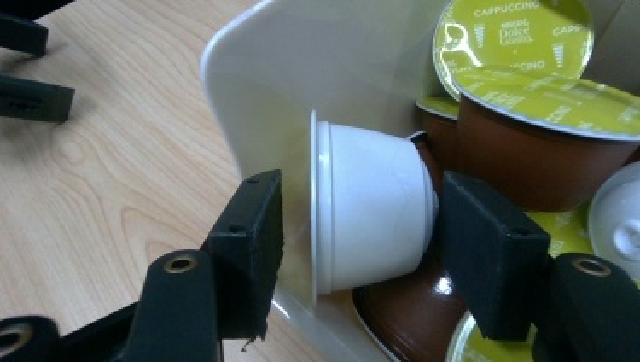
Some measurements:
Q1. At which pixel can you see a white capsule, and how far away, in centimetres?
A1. column 367, row 205, 9 cm

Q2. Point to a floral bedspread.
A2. Not visible.

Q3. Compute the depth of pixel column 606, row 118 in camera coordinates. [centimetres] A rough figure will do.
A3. 8

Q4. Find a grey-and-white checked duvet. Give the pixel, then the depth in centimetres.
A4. No grey-and-white checked duvet in this image.

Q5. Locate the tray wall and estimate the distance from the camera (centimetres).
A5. column 302, row 74, 11 cm

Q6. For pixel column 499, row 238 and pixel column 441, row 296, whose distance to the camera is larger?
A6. pixel column 441, row 296

